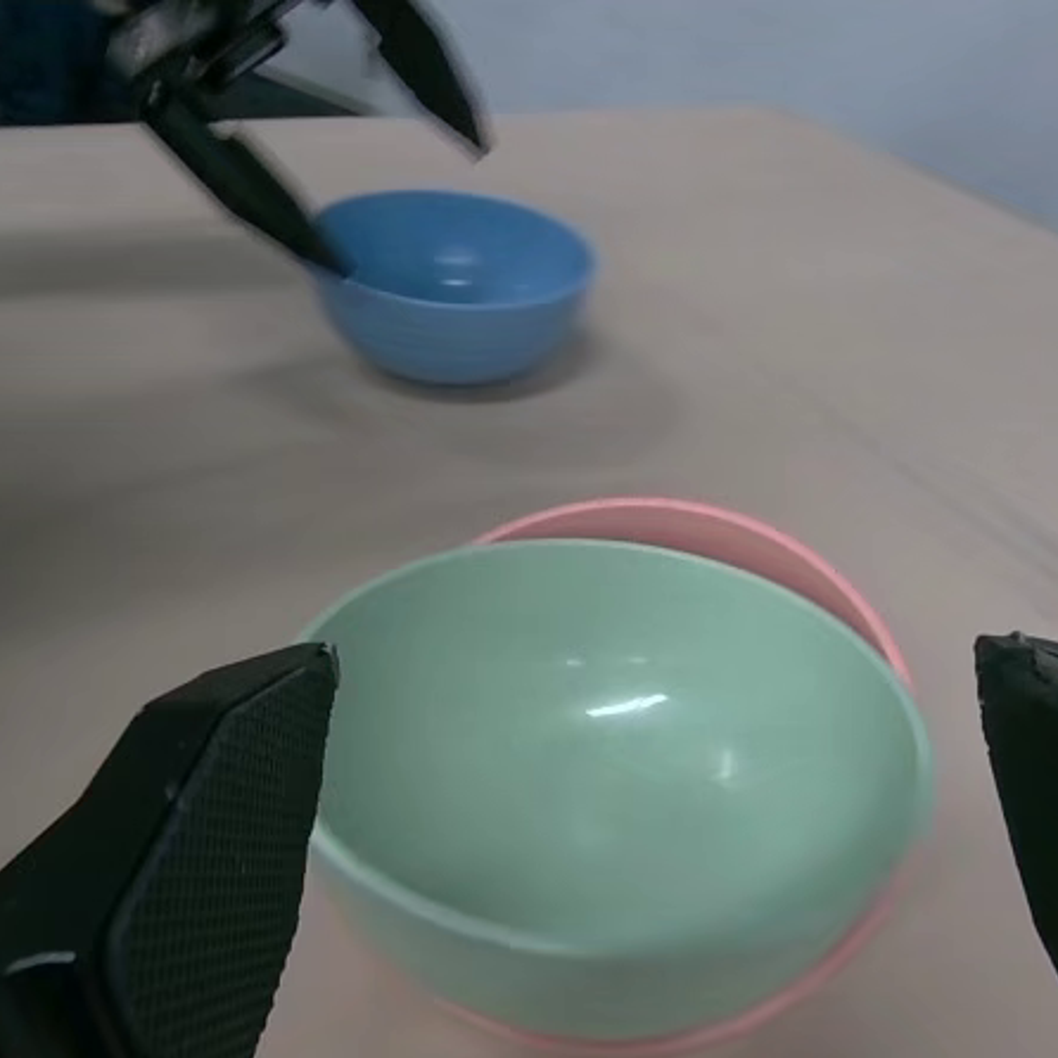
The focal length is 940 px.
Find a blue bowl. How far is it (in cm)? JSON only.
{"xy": [468, 285], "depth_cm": 46.5}
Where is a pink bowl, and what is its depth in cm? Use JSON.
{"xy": [710, 532], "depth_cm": 26.7}
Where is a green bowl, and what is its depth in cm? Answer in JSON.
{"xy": [625, 781], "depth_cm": 24.6}
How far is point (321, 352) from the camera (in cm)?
41.4
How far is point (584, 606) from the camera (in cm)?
25.4
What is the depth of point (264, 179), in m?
0.336
